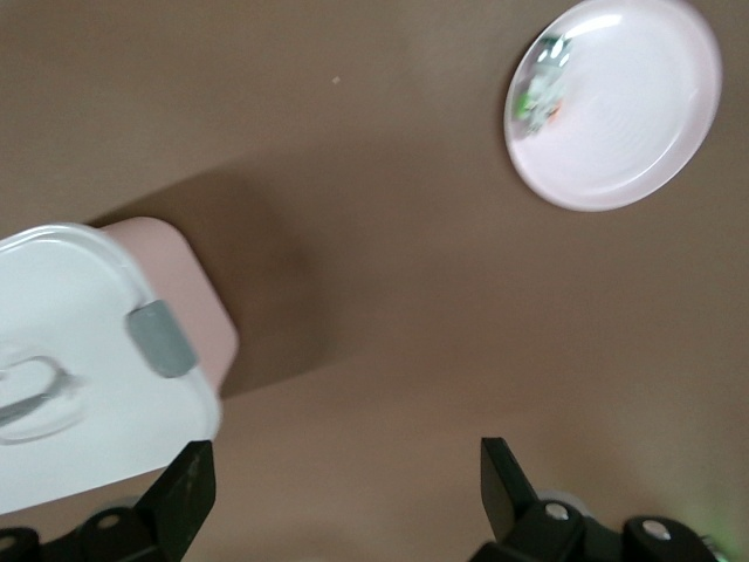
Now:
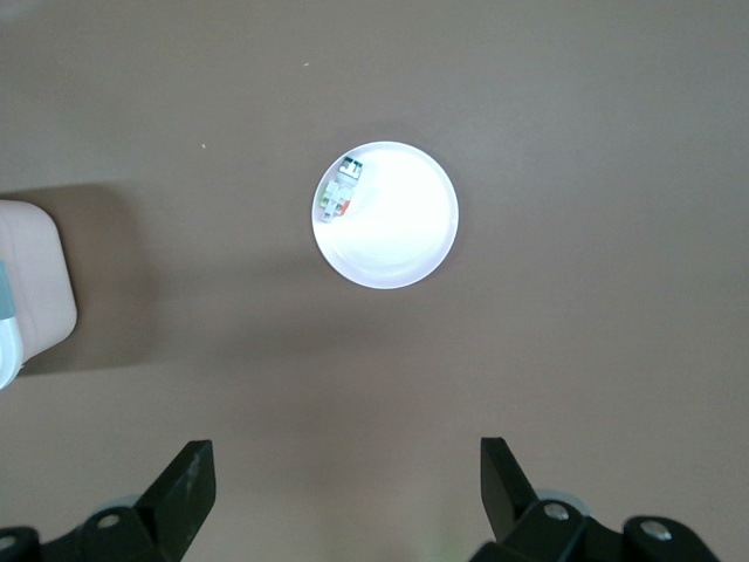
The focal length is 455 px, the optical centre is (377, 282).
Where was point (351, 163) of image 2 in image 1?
[556, 44]
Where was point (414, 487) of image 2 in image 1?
[670, 428]
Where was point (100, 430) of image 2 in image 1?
[293, 443]
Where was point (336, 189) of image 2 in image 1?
[545, 87]
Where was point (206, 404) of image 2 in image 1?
[407, 392]
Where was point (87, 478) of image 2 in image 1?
[292, 491]
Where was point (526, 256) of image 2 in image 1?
out of view
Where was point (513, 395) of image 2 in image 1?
out of view
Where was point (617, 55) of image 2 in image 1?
out of view
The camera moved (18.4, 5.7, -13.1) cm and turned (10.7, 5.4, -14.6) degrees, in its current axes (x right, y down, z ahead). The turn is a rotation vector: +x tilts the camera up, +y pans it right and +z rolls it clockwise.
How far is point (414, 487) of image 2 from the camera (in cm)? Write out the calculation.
Match in image 1: (670, 428)
Lens distortion: small
Corrected for the turn = (670, 428) rotated by (-10.7, -5.4, 14.6) degrees = (579, 587)
Shift in x = 579 − 414 = 165 px
Pixels from centre = 579 − 377 = 202 px
Depth = (focal length × move right − pixels from centre × move ahead) / shift = (455 × 18.4 − 202 × (-13.1)) / 165 = (8372 − (-2646.2)) / 165 = 11018.2 / 165 = 66.8 cm
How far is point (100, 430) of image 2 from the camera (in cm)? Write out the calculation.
Match in image 1: (293, 443)
Lens distortion: small
Corrected for the turn = (293, 443) rotated by (-10.7, -5.4, 14.6) degrees = (184, 515)
Shift in y = 515 − 430 = 85 px
Pixels from centre = 515 − 282 = 233 px
Depth = (focal length × move down − pixels from centre × move ahead) / shift = (455 × 5.7 − 233 × (-13.1)) / 85 = (2593.5 − (-3052.3)) / 85 = 5645.8 / 85 = 66.4 cm
